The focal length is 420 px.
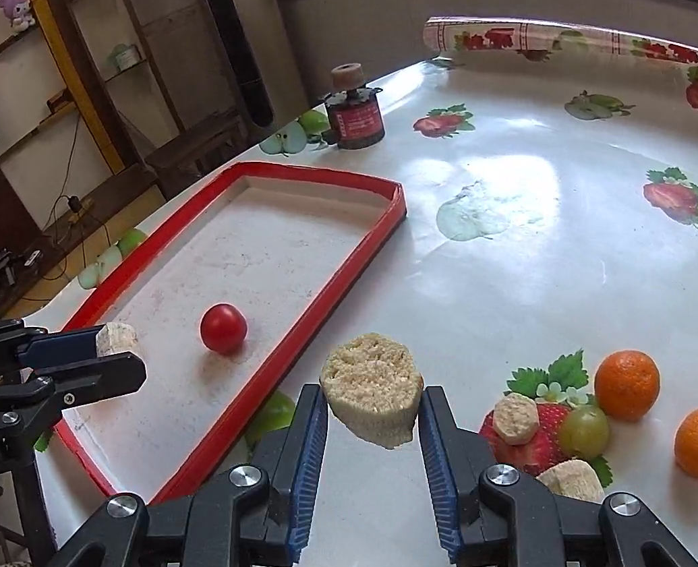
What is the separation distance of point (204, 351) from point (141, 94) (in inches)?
78.48

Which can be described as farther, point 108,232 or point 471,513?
point 108,232

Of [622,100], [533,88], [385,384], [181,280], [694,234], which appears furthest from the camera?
[533,88]

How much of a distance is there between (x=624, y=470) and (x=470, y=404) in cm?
9.3

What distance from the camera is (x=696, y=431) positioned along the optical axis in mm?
135

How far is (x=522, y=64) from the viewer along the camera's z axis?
0.502 m

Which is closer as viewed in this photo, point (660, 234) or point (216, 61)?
point (660, 234)

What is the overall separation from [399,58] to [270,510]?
185.3 cm

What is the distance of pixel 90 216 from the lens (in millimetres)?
1630

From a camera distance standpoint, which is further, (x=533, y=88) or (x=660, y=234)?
(x=533, y=88)

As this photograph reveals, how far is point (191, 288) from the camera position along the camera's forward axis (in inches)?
13.21

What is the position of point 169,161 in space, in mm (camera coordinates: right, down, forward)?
(-708, -479, 1477)

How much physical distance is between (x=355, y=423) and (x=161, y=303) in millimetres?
278

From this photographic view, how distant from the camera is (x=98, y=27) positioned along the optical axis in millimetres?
1447

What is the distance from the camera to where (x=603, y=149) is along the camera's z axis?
0.342m

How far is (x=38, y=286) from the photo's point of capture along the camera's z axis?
142.9 centimetres

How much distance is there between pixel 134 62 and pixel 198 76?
14.38 inches

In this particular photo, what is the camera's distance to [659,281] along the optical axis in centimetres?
22.4

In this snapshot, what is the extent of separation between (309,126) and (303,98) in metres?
1.760

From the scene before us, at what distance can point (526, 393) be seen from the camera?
0.672ft

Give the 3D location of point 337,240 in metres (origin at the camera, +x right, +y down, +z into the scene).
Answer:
(-0.009, -0.034, 0.331)

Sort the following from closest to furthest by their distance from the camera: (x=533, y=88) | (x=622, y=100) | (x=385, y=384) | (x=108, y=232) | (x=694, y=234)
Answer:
(x=385, y=384) → (x=694, y=234) → (x=622, y=100) → (x=533, y=88) → (x=108, y=232)

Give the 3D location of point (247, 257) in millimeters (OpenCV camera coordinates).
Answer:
(-86, -22, 344)
